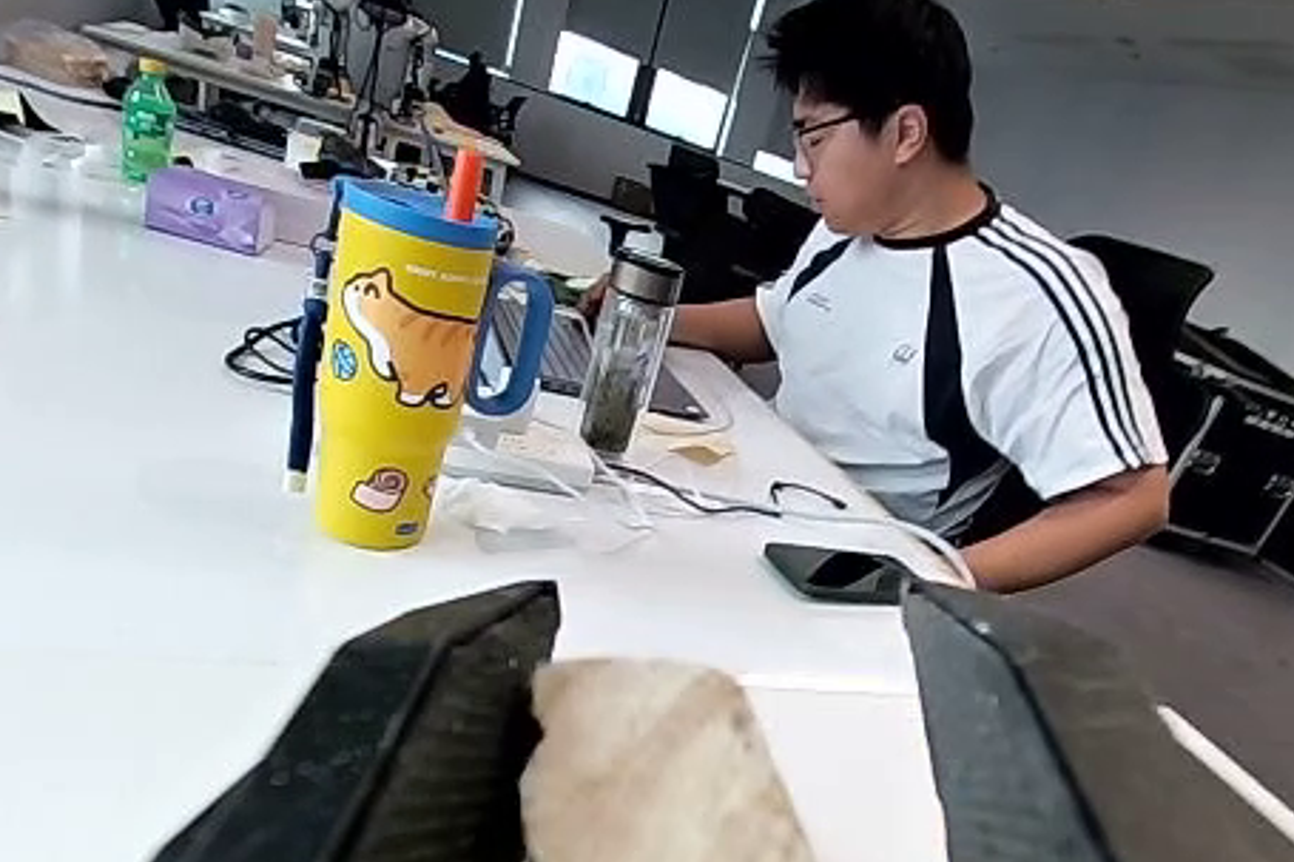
To pick up the yellow cup seen at column 413, row 274, how wide is it across?
A) 3.0 inches B) 1.7 inches C) 5.3 inches
Answer:
C)
I'm curious how long the yellow cup seen at column 413, row 274 is.
A) 1.1 inches B) 4.2 inches C) 2.2 inches D) 8.1 inches
Answer:
D)
Estimate depth: the yellow cup seen at column 413, row 274.
A) 28.1 inches B) 18.8 inches
Answer:
B)
